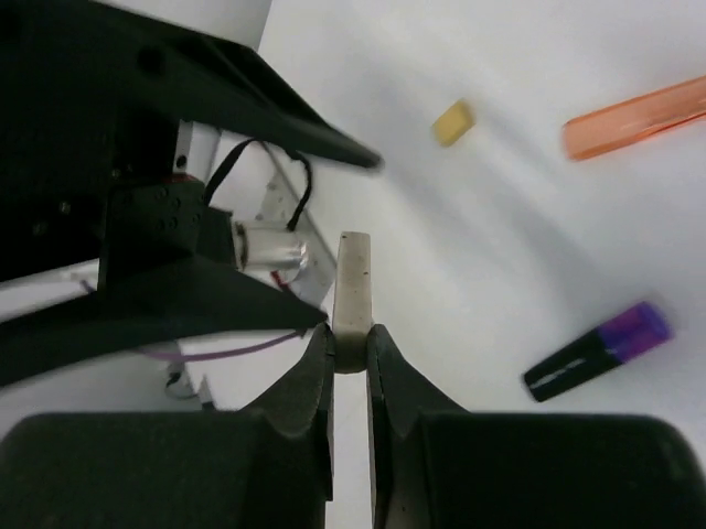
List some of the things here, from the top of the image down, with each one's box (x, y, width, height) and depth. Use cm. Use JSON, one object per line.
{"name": "orange plastic object", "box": [564, 76, 142, 85], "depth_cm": 25.3}
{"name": "small yellow block", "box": [432, 100, 43, 47], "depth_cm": 35.3}
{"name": "black and purple cylinder", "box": [523, 302, 150, 100], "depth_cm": 25.4}

